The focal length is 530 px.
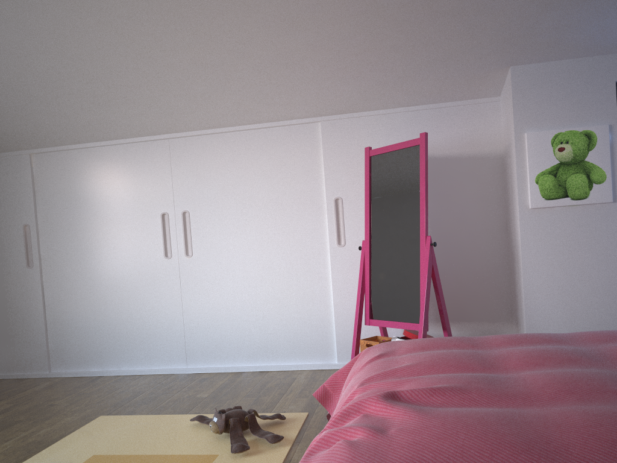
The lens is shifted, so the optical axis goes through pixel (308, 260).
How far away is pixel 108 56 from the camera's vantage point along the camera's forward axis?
290 centimetres

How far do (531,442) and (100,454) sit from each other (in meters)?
2.00

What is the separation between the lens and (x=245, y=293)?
387 cm

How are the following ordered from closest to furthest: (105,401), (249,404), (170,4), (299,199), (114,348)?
(170,4)
(249,404)
(105,401)
(299,199)
(114,348)

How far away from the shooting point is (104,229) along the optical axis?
159 inches

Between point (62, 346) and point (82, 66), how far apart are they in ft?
7.21

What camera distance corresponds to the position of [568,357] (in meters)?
1.72

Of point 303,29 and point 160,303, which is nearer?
point 303,29

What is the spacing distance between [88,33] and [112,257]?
178 centimetres

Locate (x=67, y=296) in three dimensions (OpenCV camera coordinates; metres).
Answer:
(-1.86, 0.27, 4.11)

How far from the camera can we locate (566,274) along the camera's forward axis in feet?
10.2

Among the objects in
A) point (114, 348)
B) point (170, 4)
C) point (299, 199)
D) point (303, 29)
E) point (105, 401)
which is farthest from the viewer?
point (114, 348)

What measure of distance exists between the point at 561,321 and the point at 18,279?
3.89 m

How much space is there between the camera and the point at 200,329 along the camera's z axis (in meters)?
3.94

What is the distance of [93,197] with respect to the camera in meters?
4.04

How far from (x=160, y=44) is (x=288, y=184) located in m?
1.31

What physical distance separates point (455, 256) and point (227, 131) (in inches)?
71.6

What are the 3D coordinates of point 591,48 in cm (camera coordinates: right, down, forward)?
(158, -118, 297)

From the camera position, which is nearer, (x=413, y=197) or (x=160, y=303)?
(x=413, y=197)

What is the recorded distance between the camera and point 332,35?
9.12 feet

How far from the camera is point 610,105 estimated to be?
3.04 metres

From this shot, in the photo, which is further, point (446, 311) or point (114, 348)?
point (114, 348)

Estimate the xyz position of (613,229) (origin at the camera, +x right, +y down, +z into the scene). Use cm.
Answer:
(175, -18, 307)
